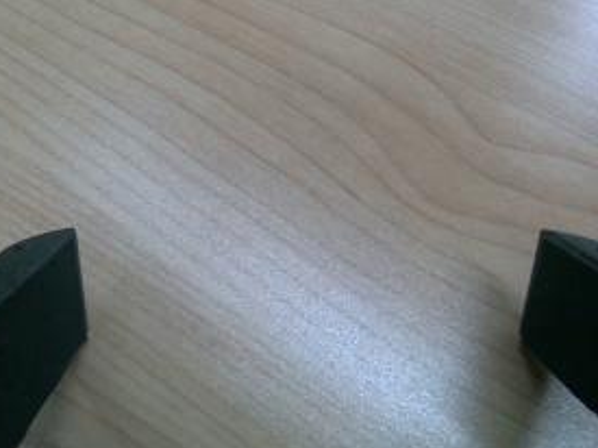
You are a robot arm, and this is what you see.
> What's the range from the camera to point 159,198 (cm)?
11.1 cm
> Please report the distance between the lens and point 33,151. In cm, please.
11.4 cm
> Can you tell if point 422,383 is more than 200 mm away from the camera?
No
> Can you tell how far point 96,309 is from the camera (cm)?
9.9 cm
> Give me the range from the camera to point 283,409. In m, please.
0.092 m
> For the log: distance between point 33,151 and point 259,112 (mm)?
59 mm
